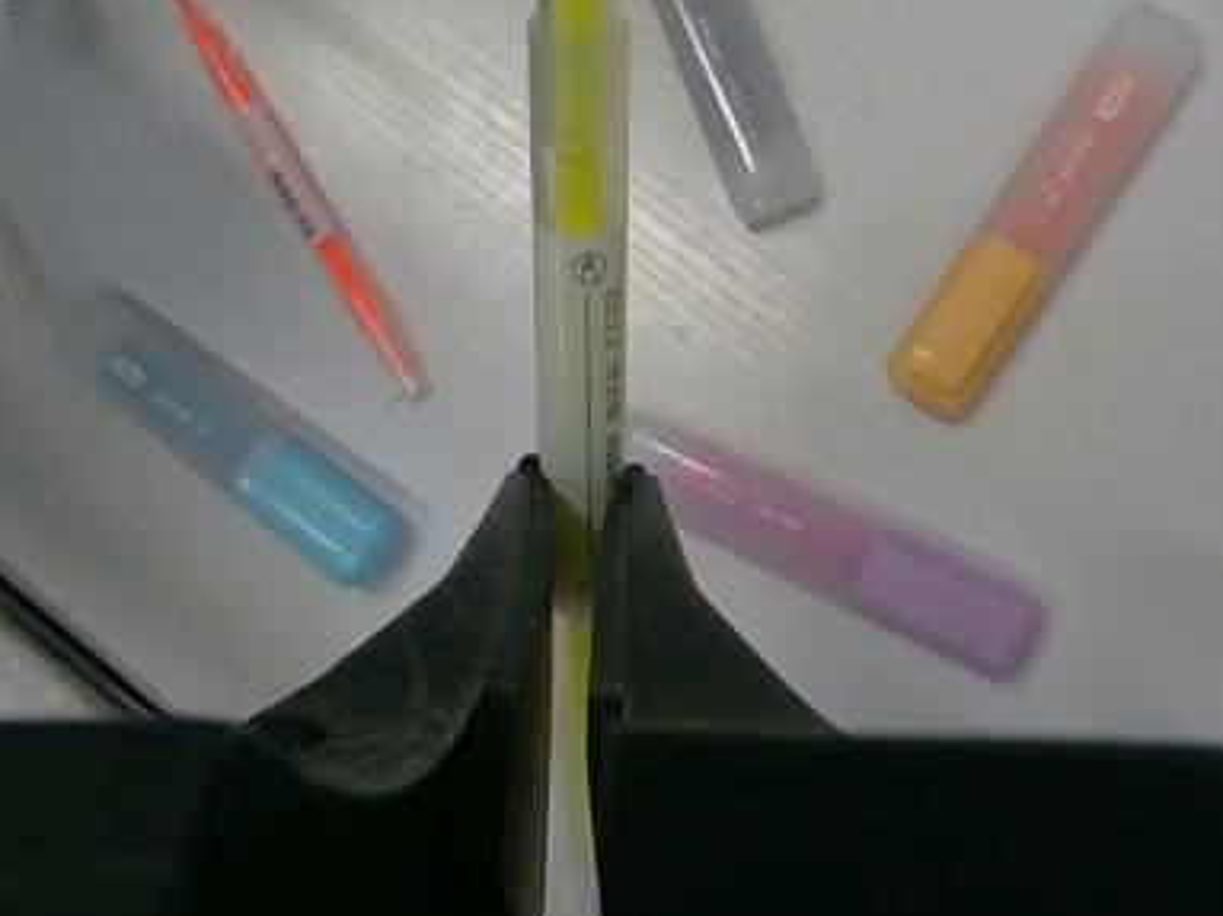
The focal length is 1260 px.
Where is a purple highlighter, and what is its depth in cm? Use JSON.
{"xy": [879, 572], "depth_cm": 31.5}
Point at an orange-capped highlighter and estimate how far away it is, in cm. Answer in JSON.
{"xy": [1141, 65], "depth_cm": 32.3}
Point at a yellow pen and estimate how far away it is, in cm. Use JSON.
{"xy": [576, 30], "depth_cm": 12.3}
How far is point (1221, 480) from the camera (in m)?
0.316
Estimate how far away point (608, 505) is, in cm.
13.1
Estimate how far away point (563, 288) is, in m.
0.132
